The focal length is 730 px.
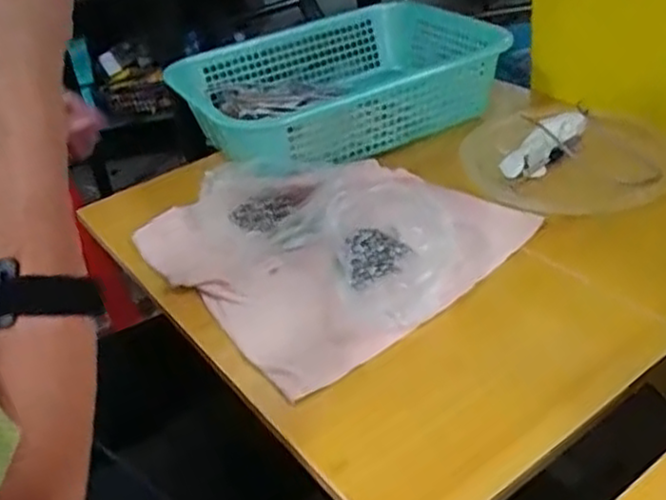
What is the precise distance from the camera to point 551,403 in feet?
1.752

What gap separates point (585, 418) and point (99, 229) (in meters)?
0.599

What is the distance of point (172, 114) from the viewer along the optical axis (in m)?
2.035

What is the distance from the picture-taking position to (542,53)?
0.938 m

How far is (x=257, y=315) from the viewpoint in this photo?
671 millimetres

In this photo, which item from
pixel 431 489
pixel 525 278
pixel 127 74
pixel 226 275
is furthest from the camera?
pixel 127 74

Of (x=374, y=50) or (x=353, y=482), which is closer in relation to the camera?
(x=353, y=482)

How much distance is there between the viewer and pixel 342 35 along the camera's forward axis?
3.480ft

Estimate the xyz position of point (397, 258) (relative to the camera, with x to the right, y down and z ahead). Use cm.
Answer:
(6.2, 0.8, 70.4)

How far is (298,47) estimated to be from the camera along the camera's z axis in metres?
1.038

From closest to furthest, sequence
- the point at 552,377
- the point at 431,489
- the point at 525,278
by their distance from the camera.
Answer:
the point at 431,489
the point at 552,377
the point at 525,278

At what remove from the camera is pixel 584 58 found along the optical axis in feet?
3.004

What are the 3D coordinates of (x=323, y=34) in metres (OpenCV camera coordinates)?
(-0.014, -0.312, 1.047)

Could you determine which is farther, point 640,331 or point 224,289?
point 224,289

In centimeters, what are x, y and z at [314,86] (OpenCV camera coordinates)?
(-2.8, -24.3, 107.5)

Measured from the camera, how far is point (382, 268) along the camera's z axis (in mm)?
687

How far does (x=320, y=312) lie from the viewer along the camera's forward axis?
2.071ft

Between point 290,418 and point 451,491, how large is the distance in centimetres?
13.5

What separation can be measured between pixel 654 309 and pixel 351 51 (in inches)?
24.93

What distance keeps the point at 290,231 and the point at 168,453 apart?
0.237 meters

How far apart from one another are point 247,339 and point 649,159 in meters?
0.464

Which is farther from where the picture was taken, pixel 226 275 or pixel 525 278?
pixel 226 275

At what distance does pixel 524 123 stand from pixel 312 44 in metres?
0.340
